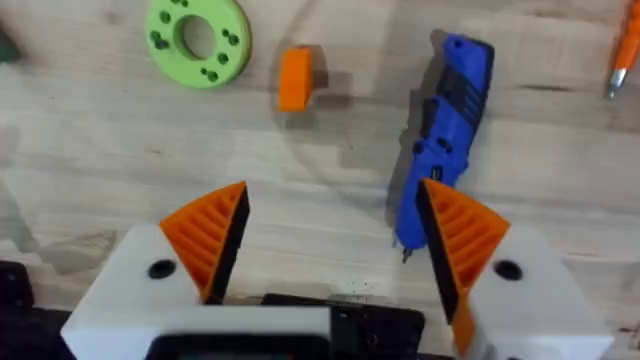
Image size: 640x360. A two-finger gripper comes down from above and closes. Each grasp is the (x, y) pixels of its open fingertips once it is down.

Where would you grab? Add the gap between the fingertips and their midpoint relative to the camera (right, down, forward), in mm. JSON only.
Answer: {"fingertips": [[270, 78], [322, 75]], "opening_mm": 41, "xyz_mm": [-23, -78, 290]}

